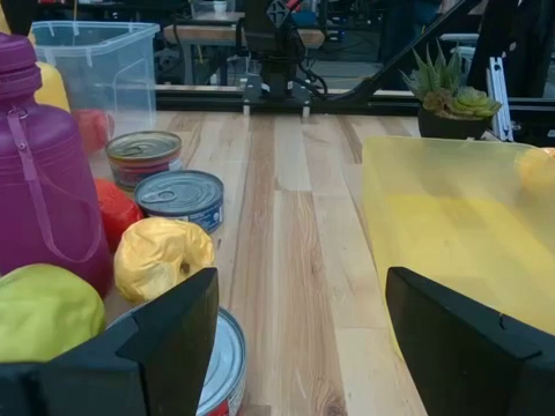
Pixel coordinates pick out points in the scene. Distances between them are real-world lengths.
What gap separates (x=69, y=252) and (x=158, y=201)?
0.117 metres

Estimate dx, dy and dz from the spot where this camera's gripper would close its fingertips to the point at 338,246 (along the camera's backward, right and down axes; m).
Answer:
(-0.237, 0.047, 0.016)

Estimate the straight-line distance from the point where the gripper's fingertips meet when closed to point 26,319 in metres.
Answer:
0.150

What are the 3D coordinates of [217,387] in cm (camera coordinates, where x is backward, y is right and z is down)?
(-18.8, -3.0, 9.1)

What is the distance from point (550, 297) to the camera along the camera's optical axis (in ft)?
0.970

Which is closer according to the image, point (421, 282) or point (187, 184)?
point (421, 282)

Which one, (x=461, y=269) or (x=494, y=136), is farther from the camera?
(x=494, y=136)

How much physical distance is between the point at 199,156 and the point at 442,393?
469 mm

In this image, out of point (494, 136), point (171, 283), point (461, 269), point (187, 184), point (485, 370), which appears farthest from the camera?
point (494, 136)

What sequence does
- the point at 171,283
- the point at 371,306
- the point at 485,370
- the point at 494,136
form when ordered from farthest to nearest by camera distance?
the point at 494,136, the point at 371,306, the point at 171,283, the point at 485,370

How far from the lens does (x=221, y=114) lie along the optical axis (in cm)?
66.5

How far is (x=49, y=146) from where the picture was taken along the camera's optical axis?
210 mm

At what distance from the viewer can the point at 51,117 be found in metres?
0.219

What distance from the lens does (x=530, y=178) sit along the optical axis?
40.6cm

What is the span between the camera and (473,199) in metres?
0.427

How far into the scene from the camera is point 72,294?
200 mm

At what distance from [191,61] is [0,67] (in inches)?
84.52

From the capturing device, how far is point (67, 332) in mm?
189

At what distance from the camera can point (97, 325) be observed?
0.209 m

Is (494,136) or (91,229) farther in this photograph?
(494,136)

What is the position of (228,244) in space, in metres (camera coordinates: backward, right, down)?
(-0.346, -0.045, 0.034)

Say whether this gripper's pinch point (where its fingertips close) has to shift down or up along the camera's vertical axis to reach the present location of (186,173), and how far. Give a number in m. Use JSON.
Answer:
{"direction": "up", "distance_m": 0.056}

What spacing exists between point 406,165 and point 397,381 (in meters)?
0.253

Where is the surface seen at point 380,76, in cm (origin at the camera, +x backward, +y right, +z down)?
(-65.4, 18.0, -22.9)

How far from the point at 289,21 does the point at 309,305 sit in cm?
49.4

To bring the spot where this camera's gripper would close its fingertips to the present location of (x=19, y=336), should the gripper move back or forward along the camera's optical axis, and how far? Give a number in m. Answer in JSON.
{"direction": "forward", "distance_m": 0.063}

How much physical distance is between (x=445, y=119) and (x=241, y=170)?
28.9 cm
